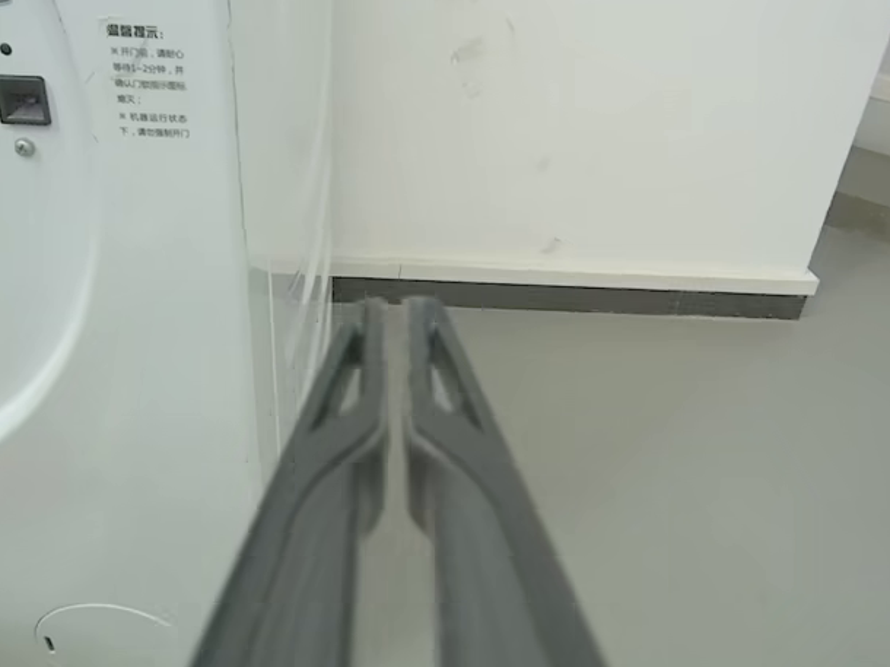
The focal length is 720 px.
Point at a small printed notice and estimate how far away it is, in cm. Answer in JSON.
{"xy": [151, 81], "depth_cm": 30.0}
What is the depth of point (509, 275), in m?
1.040
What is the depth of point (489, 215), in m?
1.013
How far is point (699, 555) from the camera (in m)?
0.704
